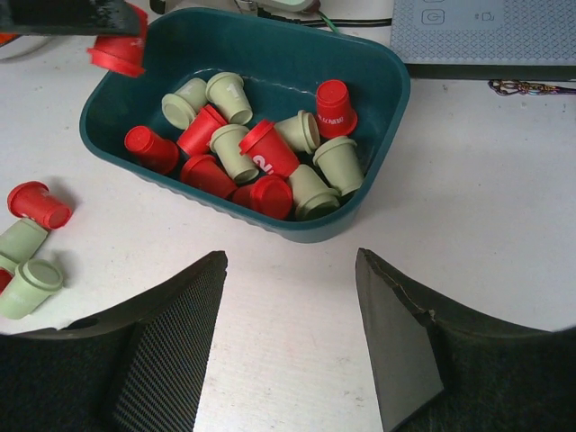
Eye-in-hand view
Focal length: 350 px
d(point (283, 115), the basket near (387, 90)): 9.8 cm
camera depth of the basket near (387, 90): 27.7 cm
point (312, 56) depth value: 29.7 cm
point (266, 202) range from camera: 25.4 cm
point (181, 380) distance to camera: 9.5 cm
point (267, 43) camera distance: 30.8 cm
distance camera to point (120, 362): 6.2 cm
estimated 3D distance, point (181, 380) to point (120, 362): 3.8 cm
